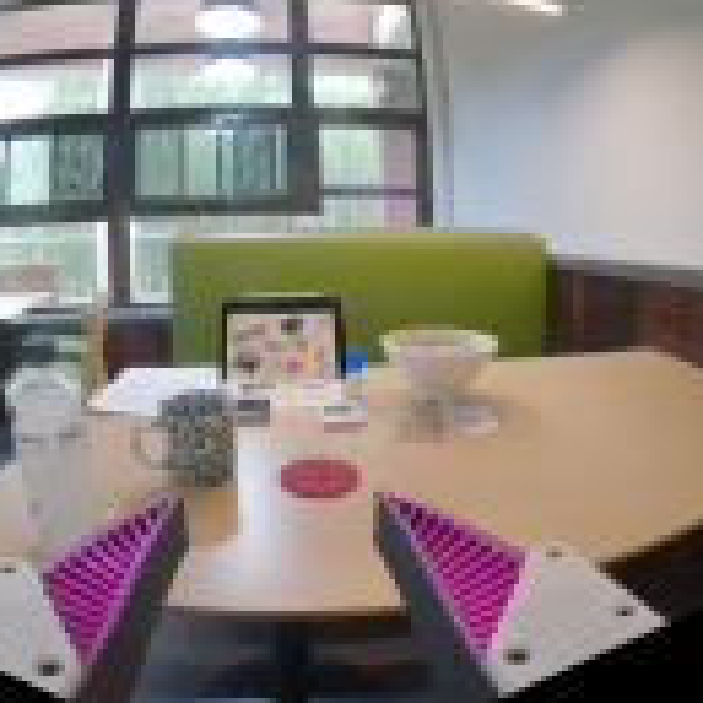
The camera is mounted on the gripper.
**Question:** Locate the white bowl with one point. Not visible? Then just say unknown.
**Answer:** (435, 370)

**Question:** At which pixel can you see a round red coaster, and how far away, in cm? Not visible? Then just say unknown.
**Answer:** (327, 483), 50.7 centimetres

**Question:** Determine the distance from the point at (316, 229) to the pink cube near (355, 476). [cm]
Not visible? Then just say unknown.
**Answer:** unknown

**Question:** From this vantage point, how far off is the point at (424, 246) in cm?
**Answer:** about 158.0 centimetres

**Question:** Do you have the patterned mug in sight?
**Answer:** yep

**Question:** Point to a light wooden table. Not visible? Then just say unknown.
**Answer:** (597, 446)

